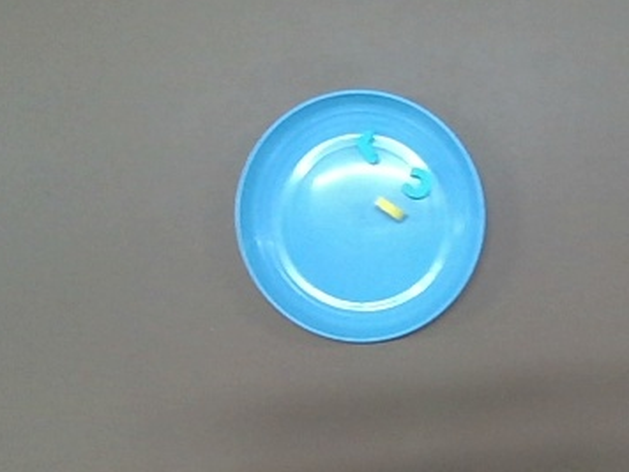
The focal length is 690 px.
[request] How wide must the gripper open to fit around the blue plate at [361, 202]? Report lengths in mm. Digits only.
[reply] 198
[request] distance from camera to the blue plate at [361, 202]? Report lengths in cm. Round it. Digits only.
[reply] 56
